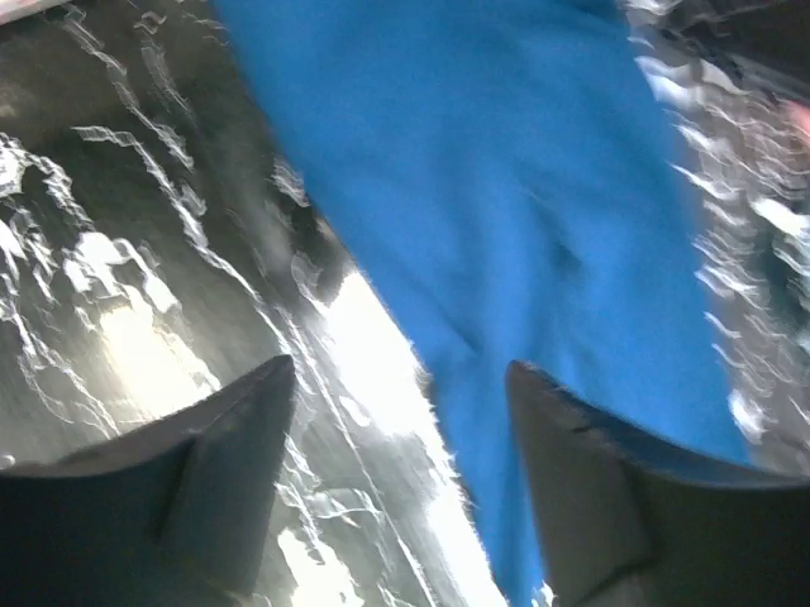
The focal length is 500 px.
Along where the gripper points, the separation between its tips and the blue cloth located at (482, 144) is one hundred thirty-five millimetres.
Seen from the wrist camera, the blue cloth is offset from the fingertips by thirty-eight millimetres to the right.
